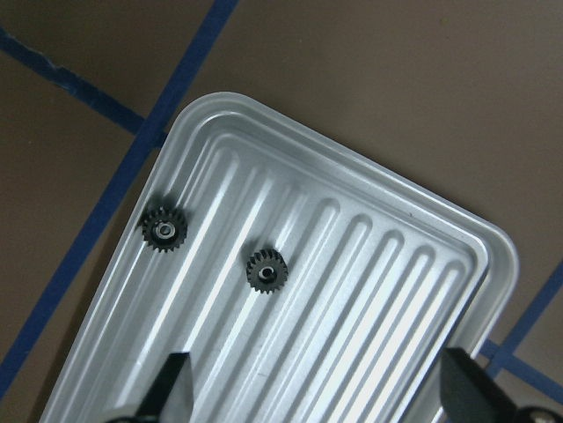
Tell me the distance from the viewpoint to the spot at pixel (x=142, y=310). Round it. 22 centimetres
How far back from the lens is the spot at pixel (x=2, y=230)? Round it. 21 centimetres
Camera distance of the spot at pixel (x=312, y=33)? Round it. 20 centimetres
